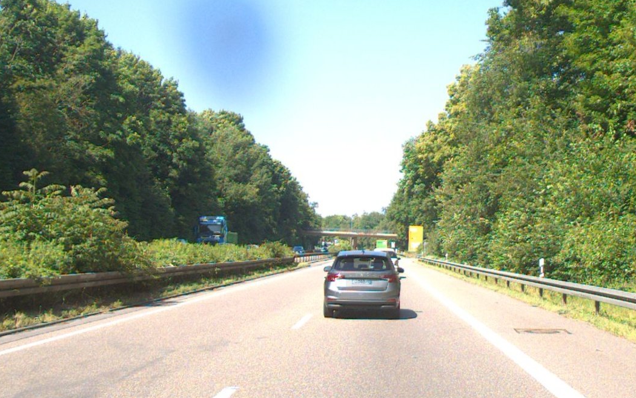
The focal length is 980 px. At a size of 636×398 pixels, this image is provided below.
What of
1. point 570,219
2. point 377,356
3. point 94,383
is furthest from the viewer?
point 570,219

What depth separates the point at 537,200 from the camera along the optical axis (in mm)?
38670

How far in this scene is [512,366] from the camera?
502 inches

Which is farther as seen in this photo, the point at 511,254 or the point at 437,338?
the point at 511,254

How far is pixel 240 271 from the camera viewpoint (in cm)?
4989

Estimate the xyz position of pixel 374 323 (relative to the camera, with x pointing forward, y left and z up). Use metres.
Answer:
(20.28, -1.18, -2.47)

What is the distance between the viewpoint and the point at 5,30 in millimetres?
78976

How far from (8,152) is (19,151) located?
3.60 m

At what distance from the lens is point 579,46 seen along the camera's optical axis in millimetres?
45817

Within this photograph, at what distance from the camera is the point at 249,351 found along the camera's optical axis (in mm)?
14645

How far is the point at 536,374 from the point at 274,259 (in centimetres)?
5113

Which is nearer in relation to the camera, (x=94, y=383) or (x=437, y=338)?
(x=94, y=383)

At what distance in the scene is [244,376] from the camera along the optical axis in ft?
38.3

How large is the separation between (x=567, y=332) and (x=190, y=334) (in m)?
7.09

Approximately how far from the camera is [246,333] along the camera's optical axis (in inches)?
693

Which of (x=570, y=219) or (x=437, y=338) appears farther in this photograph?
(x=570, y=219)

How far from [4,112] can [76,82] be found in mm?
13698

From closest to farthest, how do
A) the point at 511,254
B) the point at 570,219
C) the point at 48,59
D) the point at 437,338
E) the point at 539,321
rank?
the point at 437,338 → the point at 539,321 → the point at 570,219 → the point at 511,254 → the point at 48,59

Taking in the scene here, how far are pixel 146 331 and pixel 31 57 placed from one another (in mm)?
50779

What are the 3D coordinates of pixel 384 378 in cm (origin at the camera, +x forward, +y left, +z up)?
(1154, -79, -204)

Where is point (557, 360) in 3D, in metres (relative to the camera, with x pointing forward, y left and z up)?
(13.56, -3.39, -2.18)

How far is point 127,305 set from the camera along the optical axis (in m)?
24.8

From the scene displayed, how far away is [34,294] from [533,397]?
12.4m
